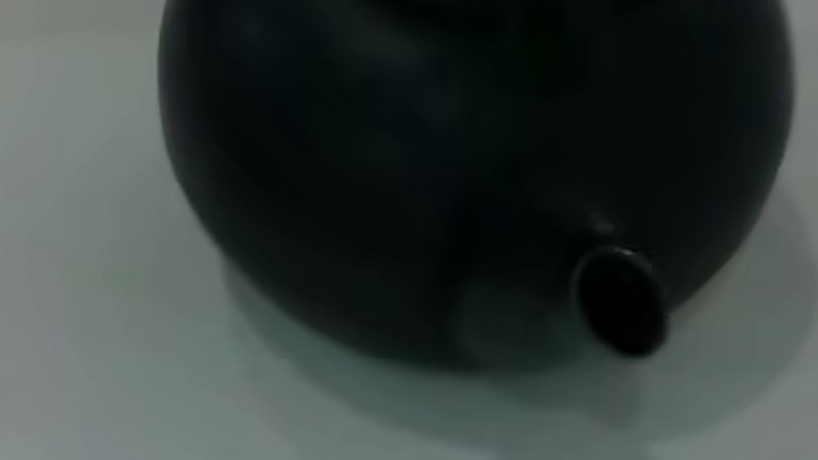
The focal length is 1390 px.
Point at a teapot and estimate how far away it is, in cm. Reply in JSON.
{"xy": [472, 100], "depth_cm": 25.1}
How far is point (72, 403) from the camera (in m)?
0.304
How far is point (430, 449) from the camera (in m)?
0.301
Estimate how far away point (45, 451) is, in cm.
29.5
